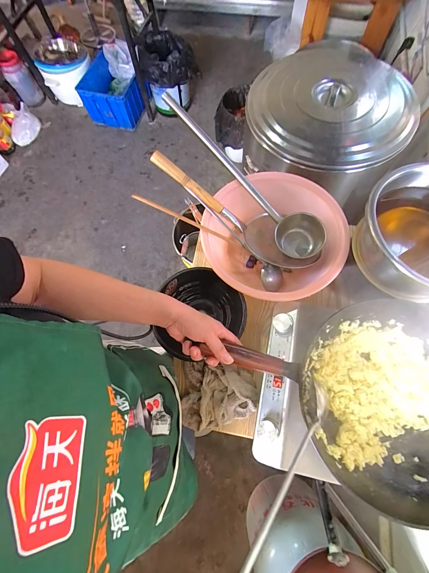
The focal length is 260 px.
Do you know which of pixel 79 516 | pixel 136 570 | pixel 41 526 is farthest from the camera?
pixel 136 570

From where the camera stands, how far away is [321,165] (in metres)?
0.782

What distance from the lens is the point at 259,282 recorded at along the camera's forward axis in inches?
27.33

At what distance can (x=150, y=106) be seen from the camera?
2032mm

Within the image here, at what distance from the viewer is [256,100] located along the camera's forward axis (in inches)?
36.90

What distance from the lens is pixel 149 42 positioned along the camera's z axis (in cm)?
184.9

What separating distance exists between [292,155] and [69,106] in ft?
6.858

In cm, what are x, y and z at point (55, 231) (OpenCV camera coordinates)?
(-105.7, -36.5, 169.5)

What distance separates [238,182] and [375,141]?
474 mm

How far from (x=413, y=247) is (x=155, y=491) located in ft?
2.230

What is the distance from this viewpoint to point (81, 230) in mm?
1714

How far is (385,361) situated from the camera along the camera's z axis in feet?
1.753

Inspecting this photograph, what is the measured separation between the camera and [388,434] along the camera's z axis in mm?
488

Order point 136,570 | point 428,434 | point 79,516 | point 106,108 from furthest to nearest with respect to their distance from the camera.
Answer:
point 106,108 → point 136,570 → point 428,434 → point 79,516

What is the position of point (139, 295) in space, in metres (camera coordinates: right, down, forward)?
(-0.115, 0.014, 0.393)

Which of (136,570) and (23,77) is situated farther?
(23,77)

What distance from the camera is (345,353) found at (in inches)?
21.01

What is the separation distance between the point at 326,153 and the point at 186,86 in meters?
1.709

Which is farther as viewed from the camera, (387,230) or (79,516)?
(387,230)

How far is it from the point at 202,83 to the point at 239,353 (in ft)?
8.301

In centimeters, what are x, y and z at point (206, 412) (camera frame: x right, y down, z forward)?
(-1.8, 28.4, 57.5)

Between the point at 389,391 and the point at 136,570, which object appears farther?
the point at 136,570

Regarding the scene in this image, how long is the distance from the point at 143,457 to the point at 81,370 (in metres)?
0.141
